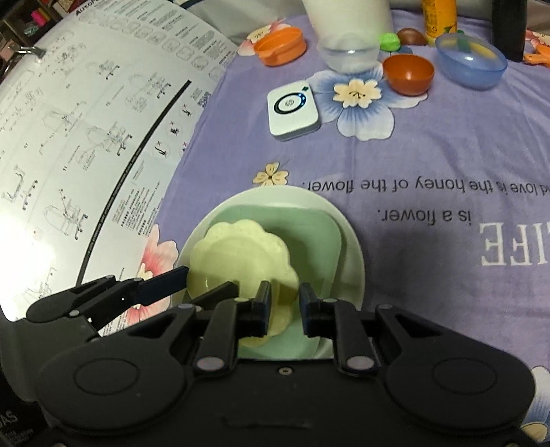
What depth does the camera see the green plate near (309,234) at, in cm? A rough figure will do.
21 cm

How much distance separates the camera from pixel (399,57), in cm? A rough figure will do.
24 cm

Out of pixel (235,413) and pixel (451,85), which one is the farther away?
Pixel (451,85)

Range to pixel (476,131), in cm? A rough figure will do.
20 cm

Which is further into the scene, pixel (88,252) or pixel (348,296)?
Pixel (88,252)

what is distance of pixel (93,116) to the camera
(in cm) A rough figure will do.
31 cm

